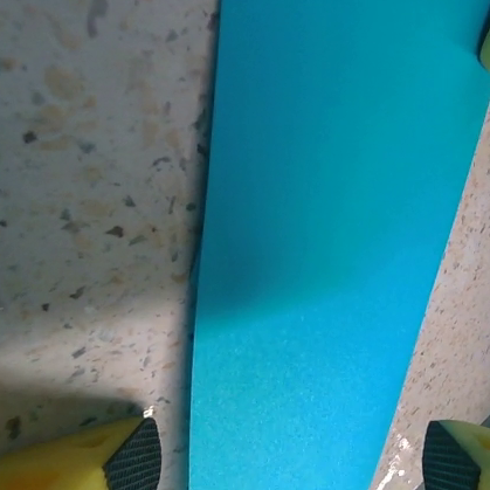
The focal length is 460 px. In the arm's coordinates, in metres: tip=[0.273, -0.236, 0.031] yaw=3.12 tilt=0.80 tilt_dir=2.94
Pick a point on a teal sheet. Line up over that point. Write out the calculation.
Teal sheet: pixel (350, 98)
Where the gripper would land: (226, 385)
Error right in the picture ≈ 0.037 m
Error up in the picture ≈ 0.058 m
Picture right, in the arm's axes = (cos(yaw), sin(yaw)) = (cos(3.12), sin(3.12)) = (-1.000, 0.022)
Picture up, in the arm's axes = (-sin(yaw), cos(yaw)) = (-0.022, -1.000)
Move = error right × picture right + error up × picture up = 0.037 × (-1.000, 0.022) + 0.058 × (-0.022, -1.000) = (-0.038, -0.057) m
Goal = tip + move = (0.273, -0.236) + (-0.038, -0.057) = (0.235, -0.293) m
Distance to move = √((-0.038)² + (-0.057)²) = 0.069 m
Lined up before moving (within 0.02 m)? 0.069 ≥ 0.02, so no
